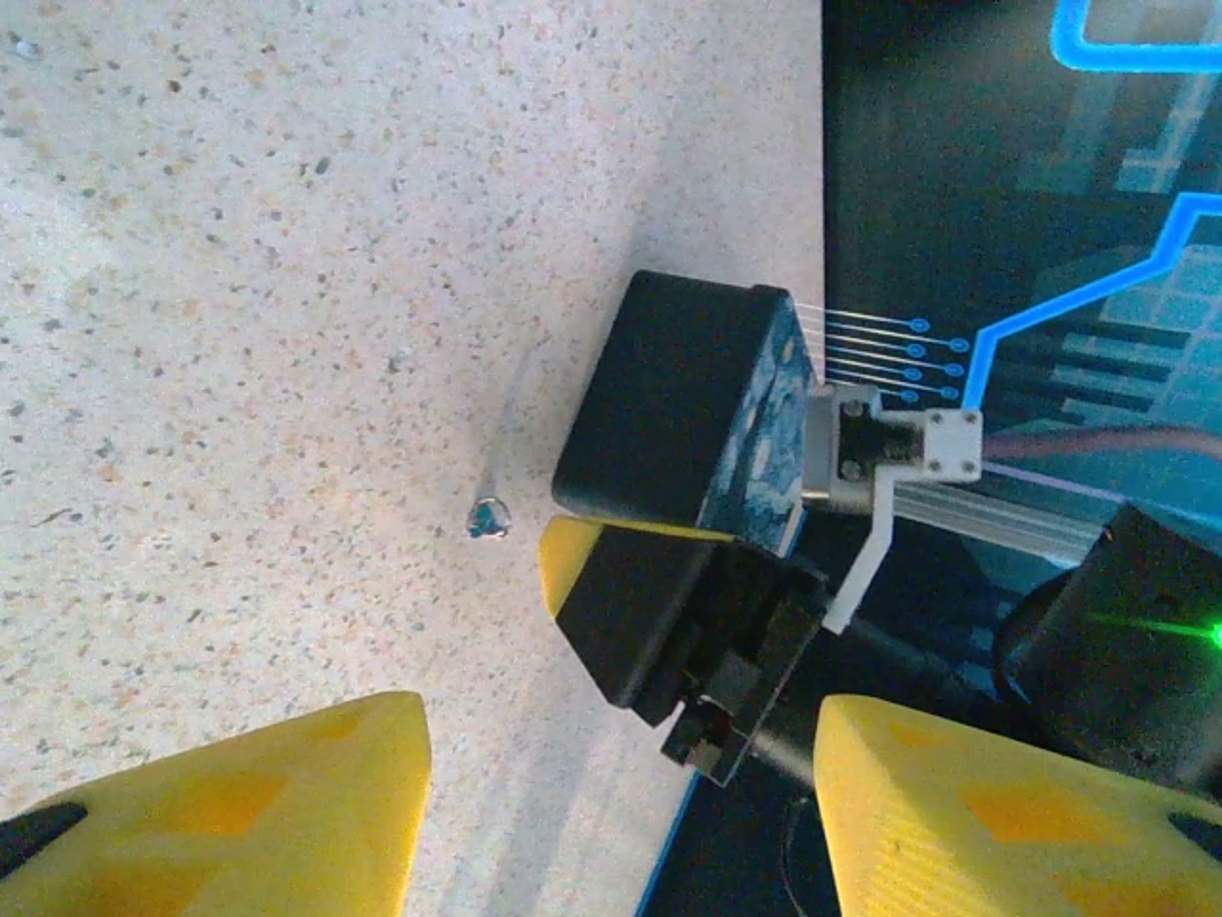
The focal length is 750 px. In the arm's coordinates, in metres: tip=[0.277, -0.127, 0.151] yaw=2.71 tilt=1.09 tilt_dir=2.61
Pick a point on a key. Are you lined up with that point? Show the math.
Key: at (491, 516)
Going straight down, the gripper lands at: (12, 455)
Error right in the picture ≈ 0.141 m
Error up in the picture ≈ -0.107 m
Picture right, in the arm's axes = (cos(yaw), sin(yaw)) = (cos(2.71), sin(2.71)) = (-0.908, 0.418)
Picture up, in the arm's axes = (-sin(yaw), cos(yaw)) = (-0.418, -0.908)
Move = error right × picture right + error up × picture up = 0.141 × (-0.908, 0.418) + (-0.107) × (-0.418, -0.908) = (-0.083, 0.156) m
Target = tip + move = (0.277, -0.127) + (-0.083, 0.156) = (0.194, 0.029) m
Distance to move = √((-0.083)² + 0.156²) = 0.177 m
Lined up (within 0.02 m)? 0.177 ≥ 0.02, so no
